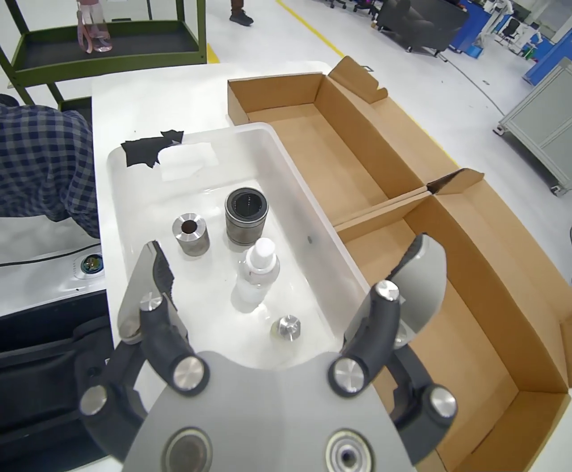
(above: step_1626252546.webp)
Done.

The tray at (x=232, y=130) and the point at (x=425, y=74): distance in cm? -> Straight line: 329.9 cm.
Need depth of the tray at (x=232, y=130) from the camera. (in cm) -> Roughly 26.9 cm.
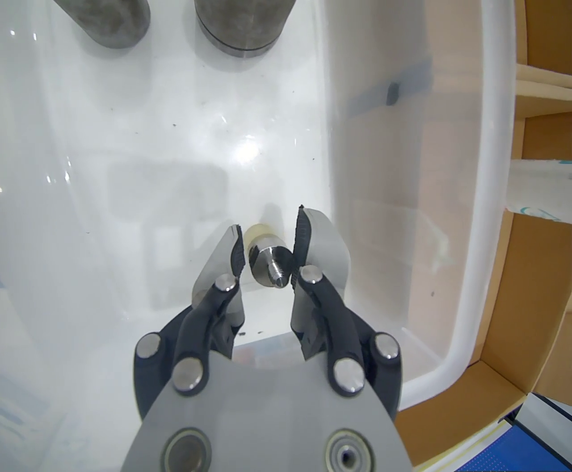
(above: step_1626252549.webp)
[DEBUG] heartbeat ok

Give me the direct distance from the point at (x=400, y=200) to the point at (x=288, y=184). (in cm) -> Around 7.5 cm, point to point.
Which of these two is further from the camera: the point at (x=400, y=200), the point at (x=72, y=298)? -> The more distant is the point at (x=72, y=298).
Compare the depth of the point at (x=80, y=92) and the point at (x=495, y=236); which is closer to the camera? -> The point at (x=495, y=236), by the look of it.
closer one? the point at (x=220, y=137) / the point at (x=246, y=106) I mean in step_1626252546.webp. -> The point at (x=220, y=137), I think.
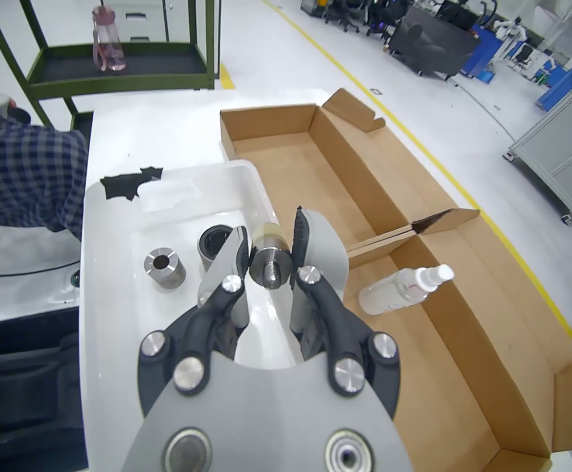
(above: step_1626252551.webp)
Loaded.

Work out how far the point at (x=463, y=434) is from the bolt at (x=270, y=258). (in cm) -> The distance is about 37.8 cm.
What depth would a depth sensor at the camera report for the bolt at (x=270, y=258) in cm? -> Roughly 11.2 cm.
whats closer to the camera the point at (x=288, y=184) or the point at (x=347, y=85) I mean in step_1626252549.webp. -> The point at (x=347, y=85) is closest.
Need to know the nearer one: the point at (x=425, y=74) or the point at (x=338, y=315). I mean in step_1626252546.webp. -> The point at (x=338, y=315) is in front.
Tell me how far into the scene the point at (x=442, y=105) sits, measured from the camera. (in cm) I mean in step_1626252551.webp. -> It's about 241.2 cm away.
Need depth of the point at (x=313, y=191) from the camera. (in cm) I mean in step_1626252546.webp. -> Close to 37.1 cm.
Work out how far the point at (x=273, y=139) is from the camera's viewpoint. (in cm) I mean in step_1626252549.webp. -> That's 14.4 cm.
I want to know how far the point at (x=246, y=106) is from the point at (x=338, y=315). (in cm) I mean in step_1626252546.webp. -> Around 41.4 cm, point to point.
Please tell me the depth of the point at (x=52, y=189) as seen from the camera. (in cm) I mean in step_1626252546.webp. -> I'd estimate 38.1 cm.
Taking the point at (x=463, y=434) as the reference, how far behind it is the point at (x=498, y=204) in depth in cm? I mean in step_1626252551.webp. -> Roughly 137.5 cm farther from the camera.
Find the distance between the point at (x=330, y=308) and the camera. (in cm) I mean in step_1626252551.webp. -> Looks like 7.6 cm.
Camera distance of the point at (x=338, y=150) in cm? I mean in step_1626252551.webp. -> Its depth is about 42.7 cm.
